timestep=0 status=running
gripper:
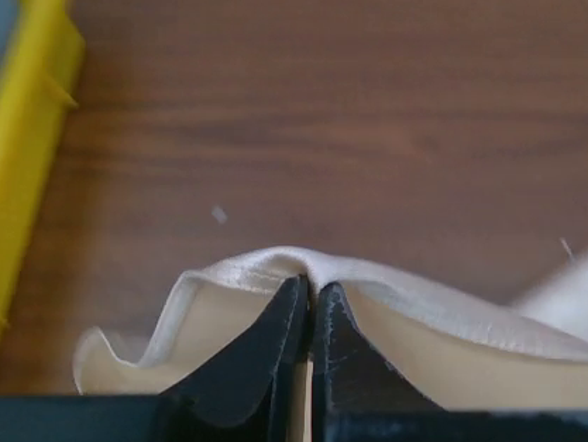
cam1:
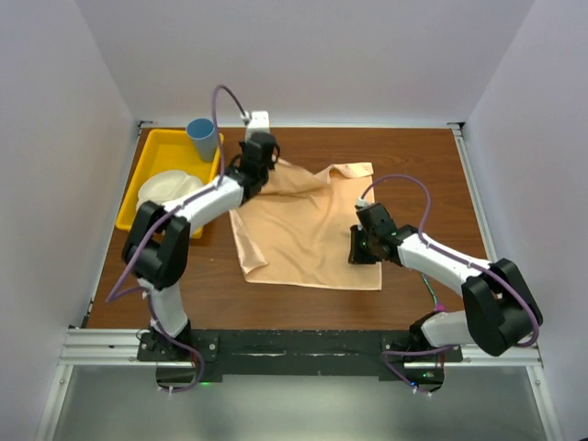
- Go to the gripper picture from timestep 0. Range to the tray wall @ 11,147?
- By my estimate, the tray wall @ 11,147 is 276 mm from the camera.
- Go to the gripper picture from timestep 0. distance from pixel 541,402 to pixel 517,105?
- The 3D distance between pixel 541,402 and pixel 517,105 comes to 162 mm.
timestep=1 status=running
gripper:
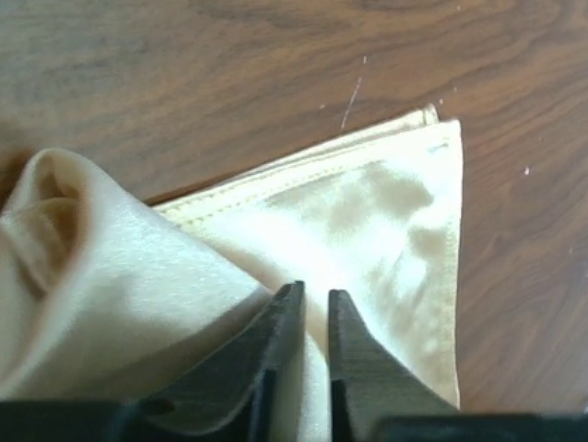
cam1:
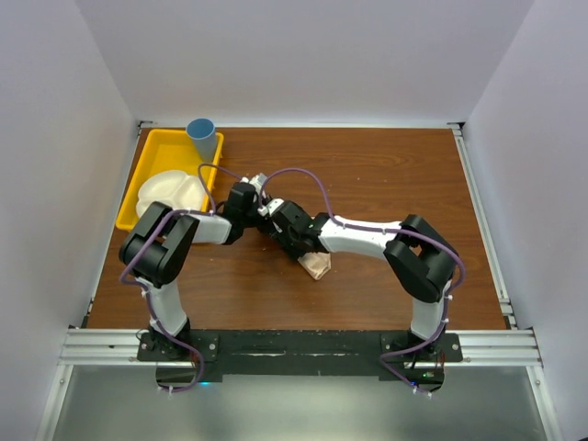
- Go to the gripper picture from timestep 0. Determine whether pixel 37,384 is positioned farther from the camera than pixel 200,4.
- no
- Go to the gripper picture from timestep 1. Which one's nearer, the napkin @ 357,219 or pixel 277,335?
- Of the napkin @ 357,219 and pixel 277,335, the one in front from the camera's view is pixel 277,335.
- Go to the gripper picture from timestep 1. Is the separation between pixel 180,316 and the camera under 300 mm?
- yes
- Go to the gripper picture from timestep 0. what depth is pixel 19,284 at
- Pixel 19,284 sits 304 mm from the camera.
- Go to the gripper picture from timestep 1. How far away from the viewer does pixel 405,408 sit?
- From the lens, pixel 405,408 is about 72 mm away.
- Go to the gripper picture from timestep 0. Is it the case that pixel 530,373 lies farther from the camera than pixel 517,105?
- no
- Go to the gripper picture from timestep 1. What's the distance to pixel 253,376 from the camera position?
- Measured from the camera, pixel 253,376 is 87 mm away.
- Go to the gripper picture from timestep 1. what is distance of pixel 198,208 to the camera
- The distance between the lens and pixel 198,208 is 144 mm.
